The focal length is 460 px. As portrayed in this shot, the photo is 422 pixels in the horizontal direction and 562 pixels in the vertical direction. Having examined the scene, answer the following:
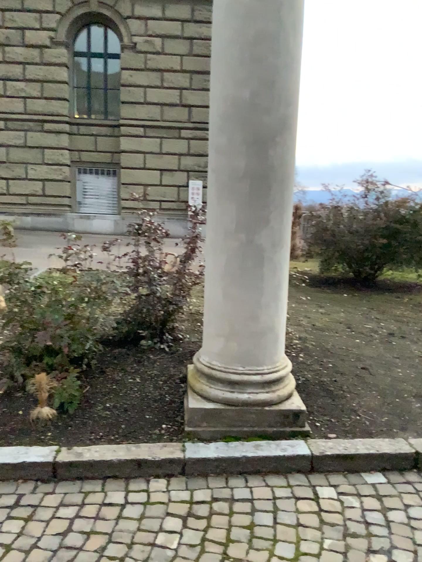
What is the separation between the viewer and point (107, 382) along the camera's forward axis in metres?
3.32

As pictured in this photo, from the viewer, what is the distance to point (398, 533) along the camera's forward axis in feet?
7.00

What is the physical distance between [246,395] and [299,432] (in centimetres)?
39

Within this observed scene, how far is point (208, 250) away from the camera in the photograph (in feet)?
9.08

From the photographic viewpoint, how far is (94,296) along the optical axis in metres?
3.12

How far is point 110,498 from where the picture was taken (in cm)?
231

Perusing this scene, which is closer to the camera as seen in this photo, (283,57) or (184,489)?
(184,489)

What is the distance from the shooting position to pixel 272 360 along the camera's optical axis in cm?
288

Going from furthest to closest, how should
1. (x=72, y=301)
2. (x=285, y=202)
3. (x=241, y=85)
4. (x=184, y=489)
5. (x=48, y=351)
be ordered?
(x=48, y=351) → (x=72, y=301) → (x=285, y=202) → (x=241, y=85) → (x=184, y=489)

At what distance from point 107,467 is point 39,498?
36 centimetres

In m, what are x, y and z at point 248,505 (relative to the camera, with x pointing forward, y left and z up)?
(2.30, -0.19, -1.14)

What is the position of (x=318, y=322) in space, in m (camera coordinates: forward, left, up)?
(4.84, -1.13, -0.50)

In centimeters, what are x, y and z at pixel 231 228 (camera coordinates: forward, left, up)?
(269, -12, 27)

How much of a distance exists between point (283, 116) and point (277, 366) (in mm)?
1502

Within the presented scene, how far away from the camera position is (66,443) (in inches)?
104

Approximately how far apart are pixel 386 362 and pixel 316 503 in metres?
1.85

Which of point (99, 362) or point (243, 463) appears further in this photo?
point (99, 362)

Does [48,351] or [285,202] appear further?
[48,351]

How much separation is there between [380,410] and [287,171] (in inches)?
66.6

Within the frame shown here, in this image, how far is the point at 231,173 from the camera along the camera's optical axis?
8.70 ft

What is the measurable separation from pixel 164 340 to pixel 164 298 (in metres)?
0.36

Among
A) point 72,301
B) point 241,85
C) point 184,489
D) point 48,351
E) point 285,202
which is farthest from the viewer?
point 48,351

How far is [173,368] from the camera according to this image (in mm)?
3568
